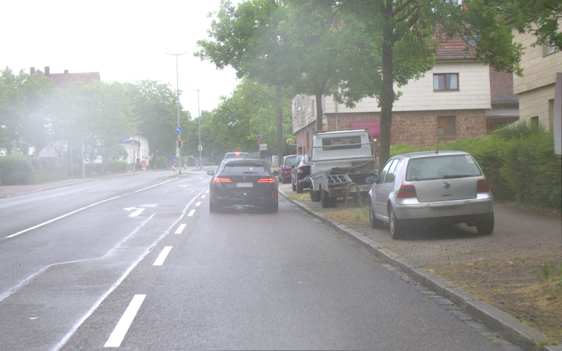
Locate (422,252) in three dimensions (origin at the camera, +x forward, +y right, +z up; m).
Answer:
(14.76, 2.11, -1.18)

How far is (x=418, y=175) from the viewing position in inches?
651

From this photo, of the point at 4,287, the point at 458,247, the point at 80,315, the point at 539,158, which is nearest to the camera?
the point at 80,315

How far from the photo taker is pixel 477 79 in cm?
5908

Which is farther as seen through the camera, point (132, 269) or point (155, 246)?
point (155, 246)

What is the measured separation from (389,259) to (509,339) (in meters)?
7.01

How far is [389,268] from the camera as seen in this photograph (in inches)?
535

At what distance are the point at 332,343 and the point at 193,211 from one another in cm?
1948

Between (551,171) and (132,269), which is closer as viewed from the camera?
(132,269)

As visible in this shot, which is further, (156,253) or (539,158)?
(539,158)

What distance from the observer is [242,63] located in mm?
36029

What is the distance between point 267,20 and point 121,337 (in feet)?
84.1

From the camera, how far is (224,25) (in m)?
34.9

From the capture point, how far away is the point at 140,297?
10.9m

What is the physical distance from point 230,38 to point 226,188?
1004 cm

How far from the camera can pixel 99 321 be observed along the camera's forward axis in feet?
29.9

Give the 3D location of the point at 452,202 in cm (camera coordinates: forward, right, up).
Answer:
(1638, 284, -50)

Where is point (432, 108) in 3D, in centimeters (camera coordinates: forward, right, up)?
(5887, 899, 369)

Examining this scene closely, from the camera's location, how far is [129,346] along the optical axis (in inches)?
314

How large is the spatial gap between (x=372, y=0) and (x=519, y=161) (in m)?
5.33

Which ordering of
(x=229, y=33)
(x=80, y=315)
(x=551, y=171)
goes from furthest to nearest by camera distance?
(x=229, y=33)
(x=551, y=171)
(x=80, y=315)

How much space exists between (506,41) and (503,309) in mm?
15434

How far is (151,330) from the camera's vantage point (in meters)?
8.66
